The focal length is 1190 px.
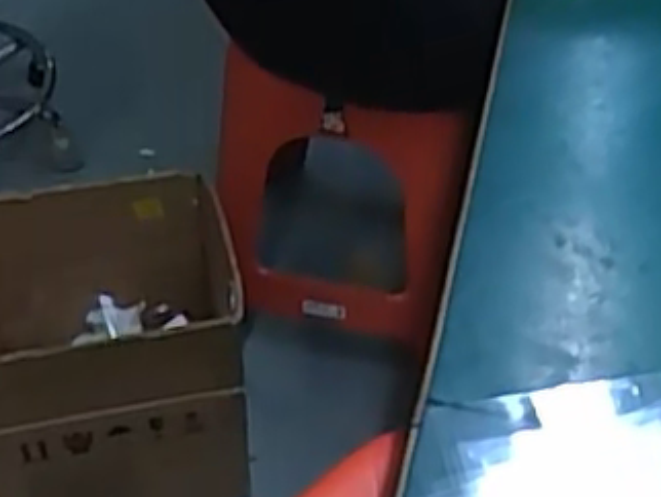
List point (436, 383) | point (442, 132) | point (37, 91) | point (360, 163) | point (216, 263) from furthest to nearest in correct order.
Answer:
point (37, 91) > point (360, 163) > point (216, 263) > point (442, 132) > point (436, 383)

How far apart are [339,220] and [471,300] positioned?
3.013 feet

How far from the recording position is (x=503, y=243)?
0.782 m

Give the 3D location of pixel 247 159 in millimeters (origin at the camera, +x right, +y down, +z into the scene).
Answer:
(-97, -104, 1381)

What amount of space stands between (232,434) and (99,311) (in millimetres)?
243

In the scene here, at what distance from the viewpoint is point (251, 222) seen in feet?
4.777

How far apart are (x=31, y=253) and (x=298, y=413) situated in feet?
1.246

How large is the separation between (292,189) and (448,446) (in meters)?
1.035

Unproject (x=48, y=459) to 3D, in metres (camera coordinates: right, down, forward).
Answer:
(-0.302, 0.225, 1.273)

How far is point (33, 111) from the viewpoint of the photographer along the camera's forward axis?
1720 millimetres

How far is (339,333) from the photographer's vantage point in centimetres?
145.9

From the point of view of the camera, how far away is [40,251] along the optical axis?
1.332 m

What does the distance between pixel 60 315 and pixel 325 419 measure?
0.342 meters

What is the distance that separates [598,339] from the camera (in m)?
0.728

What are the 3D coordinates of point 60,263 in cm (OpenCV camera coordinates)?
(-30.7, 1.8, 134.9)

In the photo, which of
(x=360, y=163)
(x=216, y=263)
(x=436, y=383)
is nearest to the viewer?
(x=436, y=383)

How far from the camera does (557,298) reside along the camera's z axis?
749mm

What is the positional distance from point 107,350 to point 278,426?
345mm

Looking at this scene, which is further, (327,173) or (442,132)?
(327,173)

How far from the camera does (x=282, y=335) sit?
1.474m

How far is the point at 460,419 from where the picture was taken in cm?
69.4

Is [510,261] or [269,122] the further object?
[269,122]

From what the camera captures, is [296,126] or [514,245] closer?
[514,245]
